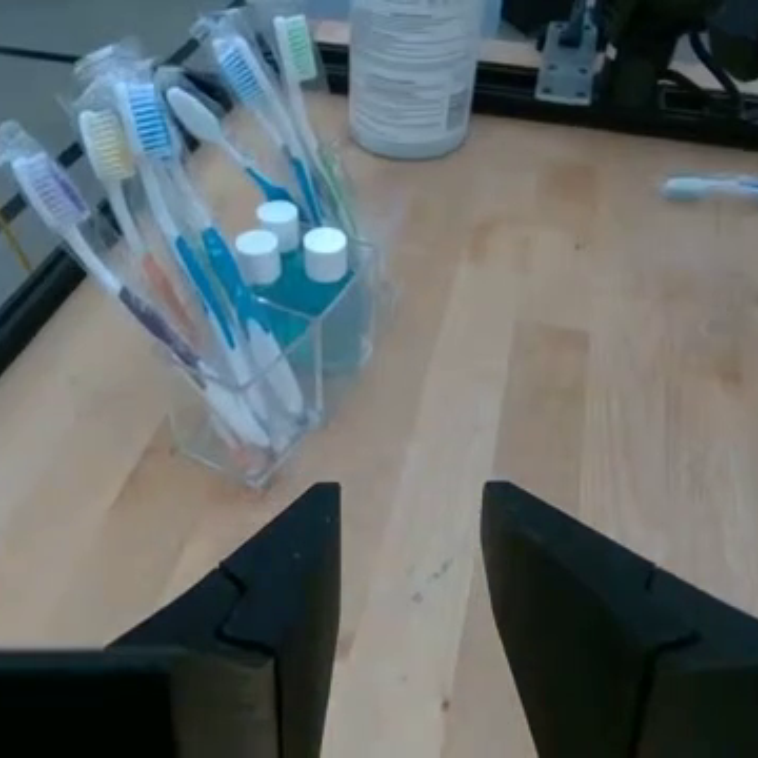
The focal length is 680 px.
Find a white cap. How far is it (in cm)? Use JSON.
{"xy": [327, 241], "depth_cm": 35.3}
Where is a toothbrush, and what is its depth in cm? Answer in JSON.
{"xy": [683, 188], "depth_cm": 54.9}
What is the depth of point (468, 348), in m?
0.436
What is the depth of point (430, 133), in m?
0.570
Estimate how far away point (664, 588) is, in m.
0.069
